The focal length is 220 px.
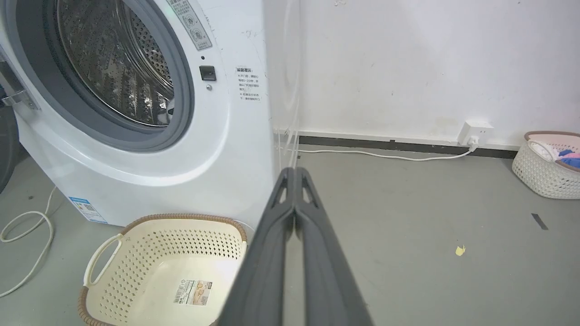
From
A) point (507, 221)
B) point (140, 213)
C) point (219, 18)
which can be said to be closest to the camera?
point (219, 18)

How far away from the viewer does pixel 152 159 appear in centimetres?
46.9

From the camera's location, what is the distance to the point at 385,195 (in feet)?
2.505

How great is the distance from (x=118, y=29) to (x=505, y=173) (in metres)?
1.345

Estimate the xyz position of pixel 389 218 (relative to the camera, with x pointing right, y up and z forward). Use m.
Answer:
(0.317, -0.185, 0.694)

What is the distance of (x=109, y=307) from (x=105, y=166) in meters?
0.303

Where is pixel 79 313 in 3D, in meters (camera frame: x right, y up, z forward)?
(-0.363, -0.269, 0.360)

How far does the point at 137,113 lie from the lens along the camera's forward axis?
0.558 m

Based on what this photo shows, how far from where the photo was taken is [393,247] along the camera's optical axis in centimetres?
61.8

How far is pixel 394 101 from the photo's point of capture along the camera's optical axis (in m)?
0.823

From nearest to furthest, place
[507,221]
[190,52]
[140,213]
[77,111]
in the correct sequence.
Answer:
[190,52] < [77,111] < [140,213] < [507,221]

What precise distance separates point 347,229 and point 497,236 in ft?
1.470

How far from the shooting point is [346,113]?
2.869 ft

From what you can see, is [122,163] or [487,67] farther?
[487,67]

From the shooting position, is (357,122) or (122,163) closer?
(122,163)

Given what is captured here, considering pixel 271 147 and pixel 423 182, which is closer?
pixel 271 147

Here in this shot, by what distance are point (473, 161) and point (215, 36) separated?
3.478ft

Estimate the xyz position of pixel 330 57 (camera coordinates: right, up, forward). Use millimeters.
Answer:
(145, 350, 761)

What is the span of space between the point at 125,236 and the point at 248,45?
49.7cm

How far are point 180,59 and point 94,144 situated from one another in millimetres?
323

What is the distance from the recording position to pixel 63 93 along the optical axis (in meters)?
0.430

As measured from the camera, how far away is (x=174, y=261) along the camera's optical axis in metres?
0.581

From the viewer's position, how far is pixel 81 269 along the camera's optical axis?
1.878 feet
